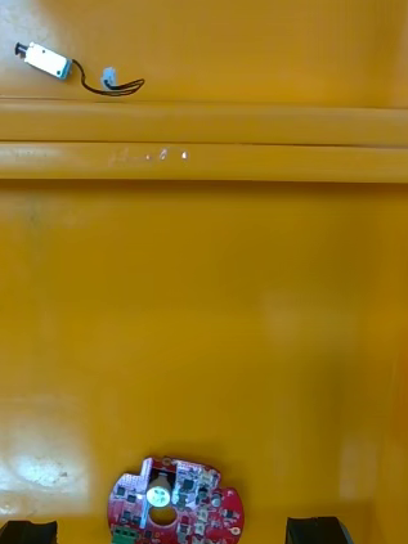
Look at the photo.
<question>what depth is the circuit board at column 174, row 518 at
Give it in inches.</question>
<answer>13.0 in.</answer>
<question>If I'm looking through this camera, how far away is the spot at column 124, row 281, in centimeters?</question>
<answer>29.2 cm.</answer>
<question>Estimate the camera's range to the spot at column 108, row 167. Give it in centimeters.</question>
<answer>21.3 cm.</answer>
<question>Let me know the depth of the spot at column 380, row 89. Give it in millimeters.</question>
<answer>284 mm.</answer>
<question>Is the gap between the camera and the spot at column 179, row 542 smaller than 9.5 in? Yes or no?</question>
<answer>No.</answer>
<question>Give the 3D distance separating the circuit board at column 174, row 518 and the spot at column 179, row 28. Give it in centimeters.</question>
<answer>29.7 cm.</answer>
